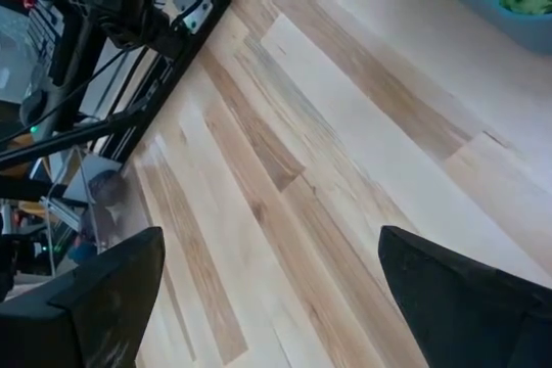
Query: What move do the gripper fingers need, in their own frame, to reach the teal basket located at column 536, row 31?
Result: In the end effector's own frame, reaching the teal basket takes a move of 15.4 cm right, 7.2 cm up and 10.8 cm forward.
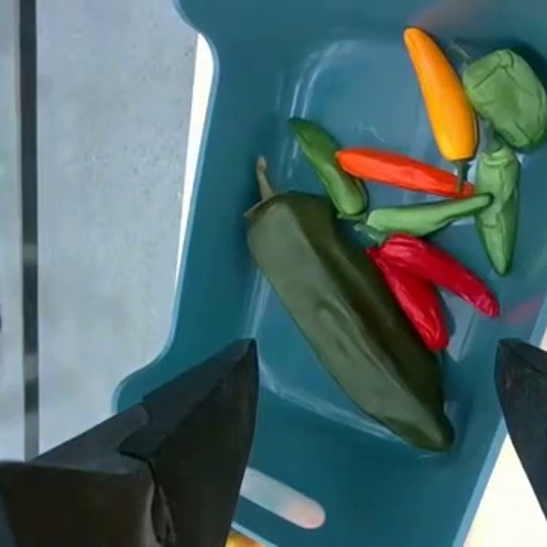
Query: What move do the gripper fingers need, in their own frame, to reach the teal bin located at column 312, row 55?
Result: In the end effector's own frame, reaching the teal bin takes a move of 1.9 cm left, 7.4 cm up and 14.1 cm forward.
